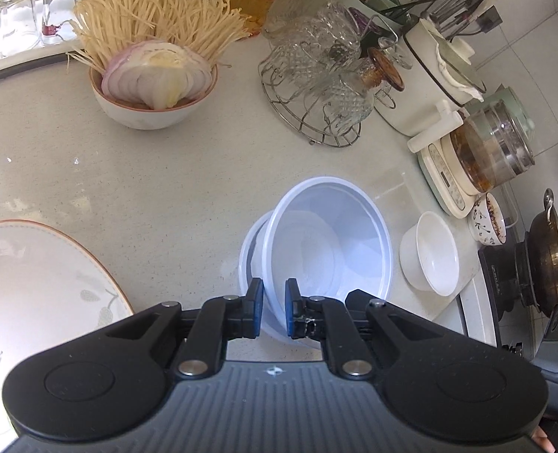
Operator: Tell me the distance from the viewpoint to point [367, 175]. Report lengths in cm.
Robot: 37.9
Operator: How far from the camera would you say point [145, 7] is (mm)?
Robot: 155
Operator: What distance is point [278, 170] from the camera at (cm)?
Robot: 30.4
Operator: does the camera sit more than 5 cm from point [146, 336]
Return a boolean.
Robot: true
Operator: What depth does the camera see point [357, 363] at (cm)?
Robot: 6.2
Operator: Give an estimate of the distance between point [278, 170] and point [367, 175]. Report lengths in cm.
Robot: 14.8
